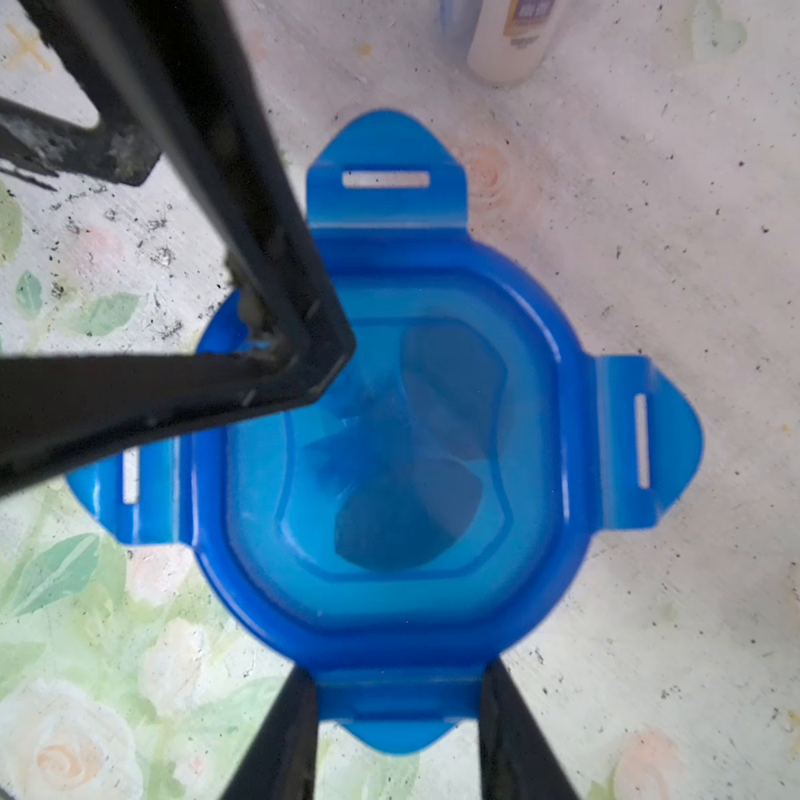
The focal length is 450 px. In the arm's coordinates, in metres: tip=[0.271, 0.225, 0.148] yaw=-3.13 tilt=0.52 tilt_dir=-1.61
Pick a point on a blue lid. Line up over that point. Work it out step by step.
Blue lid: pixel (337, 551)
Spot straight below the gripper: (397, 673)
Gap right in the picture ≈ -0.012 m
Gap up in the picture ≈ 0.025 m
Picture right, in the arm's axes = (cos(yaw), sin(yaw)) = (cos(-3.13), sin(-3.13)) = (-1.000, -0.012)
Picture up, in the arm's axes = (-sin(yaw), cos(yaw)) = (0.012, -1.000)
Move = gap right × picture right + gap up × picture up = -0.012 × (-1.000, -0.012) + 0.025 × (0.012, -1.000) = (0.012, -0.025) m
Goal = tip + move = (0.271, 0.225) + (0.012, -0.025) = (0.283, 0.200) m
Distance to move = √(0.012² + (-0.025)²) = 0.028 m
Already lined up (within 0.02 m)? 0.028 ≥ 0.02, so no
